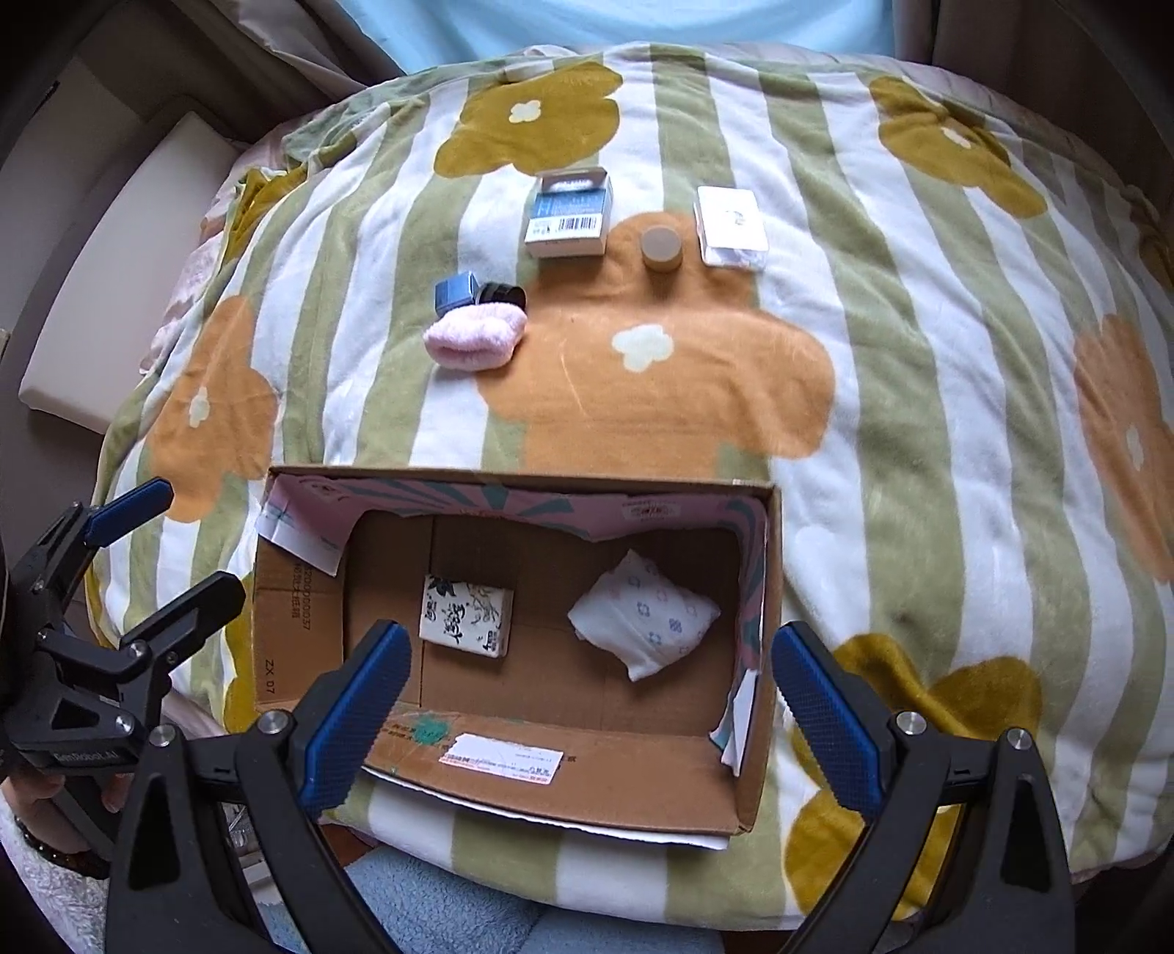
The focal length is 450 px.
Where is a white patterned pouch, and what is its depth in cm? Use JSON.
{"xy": [646, 613], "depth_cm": 24.4}
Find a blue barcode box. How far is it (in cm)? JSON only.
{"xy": [569, 213], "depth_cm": 32.8}
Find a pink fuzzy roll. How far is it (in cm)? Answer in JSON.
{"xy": [478, 335], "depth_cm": 32.5}
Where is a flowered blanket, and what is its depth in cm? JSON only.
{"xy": [916, 366], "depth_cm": 25.3}
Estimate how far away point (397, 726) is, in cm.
24.7
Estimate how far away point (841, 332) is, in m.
0.276
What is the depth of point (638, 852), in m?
0.213
